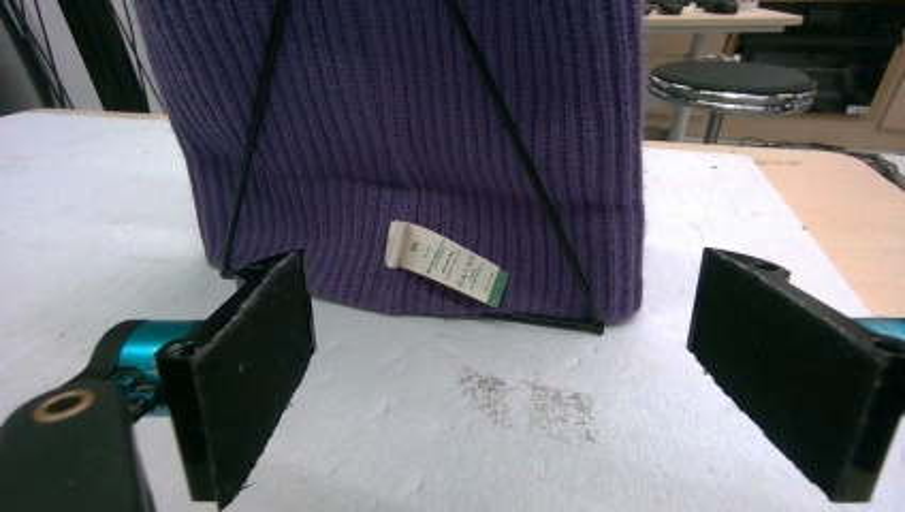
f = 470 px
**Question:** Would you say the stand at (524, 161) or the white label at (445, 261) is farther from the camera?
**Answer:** white label

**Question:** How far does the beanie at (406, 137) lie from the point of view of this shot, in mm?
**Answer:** 191

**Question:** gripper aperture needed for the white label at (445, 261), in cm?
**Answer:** 1.9

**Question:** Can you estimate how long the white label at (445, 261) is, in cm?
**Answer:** 5.7

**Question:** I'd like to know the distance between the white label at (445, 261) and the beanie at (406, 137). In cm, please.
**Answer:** 5.5

